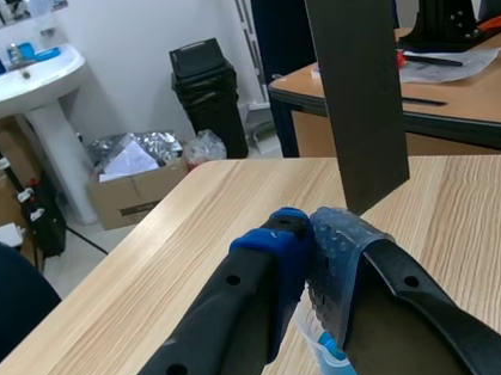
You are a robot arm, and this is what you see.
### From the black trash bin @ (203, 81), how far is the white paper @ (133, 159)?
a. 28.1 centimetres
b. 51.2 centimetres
b

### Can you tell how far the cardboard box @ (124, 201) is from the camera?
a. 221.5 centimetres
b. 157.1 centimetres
a

